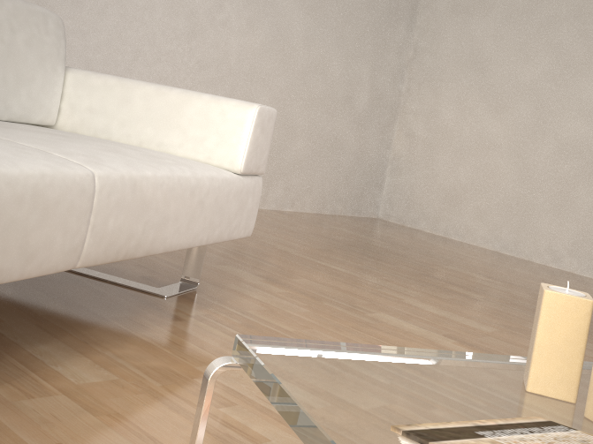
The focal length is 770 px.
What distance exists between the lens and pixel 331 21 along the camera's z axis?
491cm

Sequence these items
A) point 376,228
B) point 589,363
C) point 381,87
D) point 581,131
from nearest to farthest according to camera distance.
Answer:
1. point 589,363
2. point 581,131
3. point 376,228
4. point 381,87

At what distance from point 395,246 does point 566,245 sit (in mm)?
1189

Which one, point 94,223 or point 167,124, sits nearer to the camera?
point 94,223

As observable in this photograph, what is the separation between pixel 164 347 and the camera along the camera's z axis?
5.93 ft

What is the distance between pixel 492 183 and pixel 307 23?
1616 mm

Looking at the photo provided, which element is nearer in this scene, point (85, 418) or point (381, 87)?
point (85, 418)

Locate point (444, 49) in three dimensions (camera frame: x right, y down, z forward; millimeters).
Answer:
(1054, -1221, 5376)

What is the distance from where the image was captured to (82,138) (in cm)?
198

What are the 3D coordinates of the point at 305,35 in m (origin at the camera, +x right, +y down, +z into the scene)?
(0.05, -1.17, 4.77)

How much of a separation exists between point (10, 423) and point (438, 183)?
14.3 feet

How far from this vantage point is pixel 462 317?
2.76m

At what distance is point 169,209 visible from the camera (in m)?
1.79

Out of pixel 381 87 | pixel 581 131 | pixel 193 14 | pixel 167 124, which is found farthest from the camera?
pixel 381 87

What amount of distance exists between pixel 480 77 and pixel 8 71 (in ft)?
12.2

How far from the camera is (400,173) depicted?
5.60m

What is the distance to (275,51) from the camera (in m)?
4.62

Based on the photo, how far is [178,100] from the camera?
7.29 ft

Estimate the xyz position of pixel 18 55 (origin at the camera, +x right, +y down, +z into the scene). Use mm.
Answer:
(-760, -456, 2121)

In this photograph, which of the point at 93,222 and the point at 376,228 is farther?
the point at 376,228

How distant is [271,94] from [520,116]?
1645 millimetres

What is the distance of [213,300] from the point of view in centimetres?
231

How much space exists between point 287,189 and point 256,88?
0.72 meters
